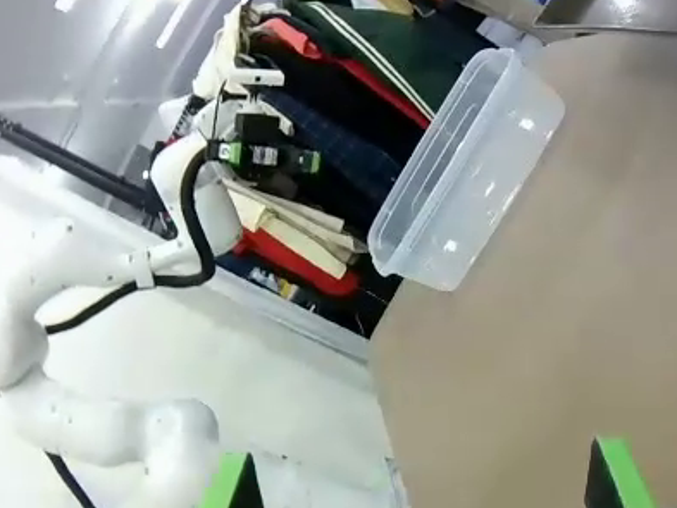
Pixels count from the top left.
Prompt: Guess how far the box is from the lens. Answer in centimeters. Leave out the unit. If it isn't there, say "not visible".
Response: 72.5

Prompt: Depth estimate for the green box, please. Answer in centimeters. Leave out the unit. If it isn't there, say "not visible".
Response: not visible

